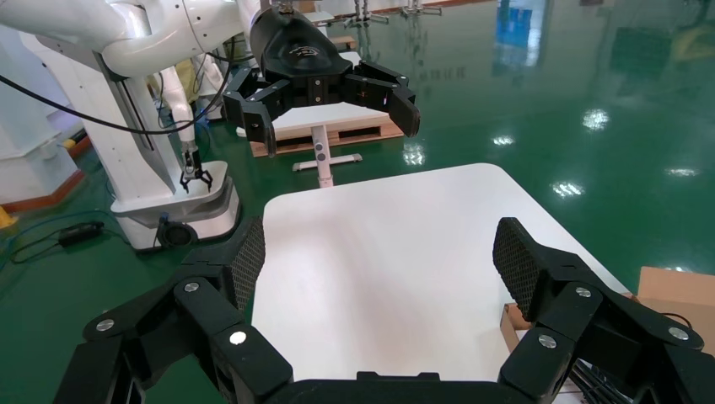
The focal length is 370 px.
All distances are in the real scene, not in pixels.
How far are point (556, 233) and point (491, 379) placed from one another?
35.6 cm

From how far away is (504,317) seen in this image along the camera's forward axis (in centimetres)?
51.4

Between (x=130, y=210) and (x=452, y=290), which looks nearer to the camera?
(x=452, y=290)

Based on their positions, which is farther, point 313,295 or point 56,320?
point 56,320

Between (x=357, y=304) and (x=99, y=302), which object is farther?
(x=99, y=302)

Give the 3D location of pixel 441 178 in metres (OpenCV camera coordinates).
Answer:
(0.196, -0.067, 0.885)

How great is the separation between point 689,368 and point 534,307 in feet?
0.151

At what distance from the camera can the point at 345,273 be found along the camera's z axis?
2.063ft

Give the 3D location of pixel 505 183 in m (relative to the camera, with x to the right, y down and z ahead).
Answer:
(0.340, -0.052, 0.858)

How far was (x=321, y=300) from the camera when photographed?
58.1cm

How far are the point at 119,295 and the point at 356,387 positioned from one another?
2143 mm

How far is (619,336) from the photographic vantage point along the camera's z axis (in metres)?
0.091

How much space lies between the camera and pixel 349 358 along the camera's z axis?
0.494 meters

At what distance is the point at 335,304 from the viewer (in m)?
0.571

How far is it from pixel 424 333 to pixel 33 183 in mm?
3074

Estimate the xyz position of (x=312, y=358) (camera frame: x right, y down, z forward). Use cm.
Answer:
(-6.4, 20.7, 49.5)

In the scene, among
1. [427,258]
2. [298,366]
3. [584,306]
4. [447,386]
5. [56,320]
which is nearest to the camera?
[447,386]

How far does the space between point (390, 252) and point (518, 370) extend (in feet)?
1.969

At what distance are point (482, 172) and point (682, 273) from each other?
0.448 m

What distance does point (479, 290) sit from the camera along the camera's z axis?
0.587 metres

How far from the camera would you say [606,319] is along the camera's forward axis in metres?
0.098

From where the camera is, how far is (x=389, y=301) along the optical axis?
1.879ft

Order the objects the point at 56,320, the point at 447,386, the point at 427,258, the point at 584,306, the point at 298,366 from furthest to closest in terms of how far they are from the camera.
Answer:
the point at 56,320
the point at 427,258
the point at 298,366
the point at 584,306
the point at 447,386
